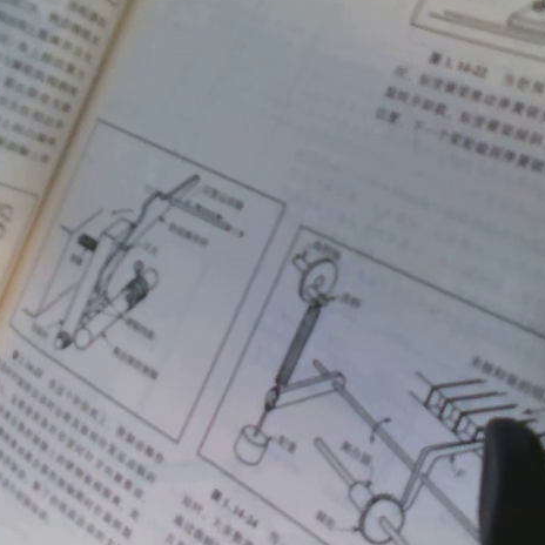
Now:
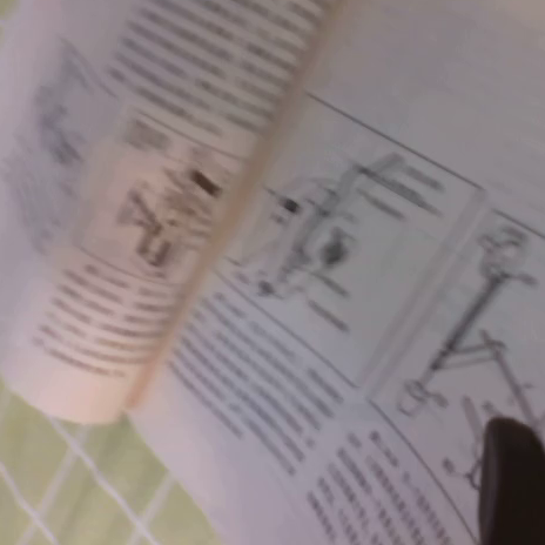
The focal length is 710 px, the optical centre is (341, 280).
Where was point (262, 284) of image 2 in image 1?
[60, 335]
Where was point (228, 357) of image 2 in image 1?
[27, 423]
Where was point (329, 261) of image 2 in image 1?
[133, 300]
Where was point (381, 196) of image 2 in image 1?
[182, 223]
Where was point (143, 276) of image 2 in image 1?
out of view
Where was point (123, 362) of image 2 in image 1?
out of view
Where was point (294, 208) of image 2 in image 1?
[93, 246]
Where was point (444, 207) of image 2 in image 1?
[248, 228]
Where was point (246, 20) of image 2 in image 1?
[14, 41]
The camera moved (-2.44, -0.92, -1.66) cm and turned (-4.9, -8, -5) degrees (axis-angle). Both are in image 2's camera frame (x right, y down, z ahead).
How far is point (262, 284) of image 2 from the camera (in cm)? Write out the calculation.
In image 1: (60, 335)
Lens distortion: small
Without the rotation = (60, 335) rotated by (4.9, 8, 5) degrees = (169, 254)
Parallax in x = 169 − 262 = -93 px
Pixels from centre = 169 − 341 = -172 px
Depth = (focal length × move right − pixels from centre × move ahead) ÷ parallax = (710 × (-2.44) − (-172) × (-1.66)) ÷ (-93) = (-1732.4 − 285.52) ÷ (-93) = -2017.92 ÷ (-93) = 21.7 cm
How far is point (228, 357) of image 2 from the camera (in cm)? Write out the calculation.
In image 1: (27, 423)
Lens distortion: small
Without the rotation = (27, 423) rotated by (4.9, 8, 5) degrees = (134, 333)
Parallax in x = 134 − 228 = -94 px
Pixels from centre = 134 − 341 = -207 px
Depth = (focal length × move right − pixels from centre × move ahead) ÷ parallax = (710 × (-2.44) − (-207) × (-1.66)) ÷ (-94) = (-1732.4 − 343.62) ÷ (-94) = -2076.02 ÷ (-94) = 22.1 cm
